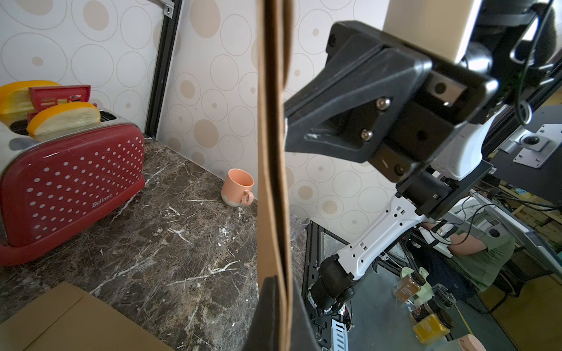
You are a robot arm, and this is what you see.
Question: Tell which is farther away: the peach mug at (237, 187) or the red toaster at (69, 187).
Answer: The peach mug is the farther one.

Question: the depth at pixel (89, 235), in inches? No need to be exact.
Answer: Around 16 inches.

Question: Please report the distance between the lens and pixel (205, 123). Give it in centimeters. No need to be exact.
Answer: Approximately 76 centimeters.

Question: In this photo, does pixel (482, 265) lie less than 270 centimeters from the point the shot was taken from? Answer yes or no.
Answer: Yes.

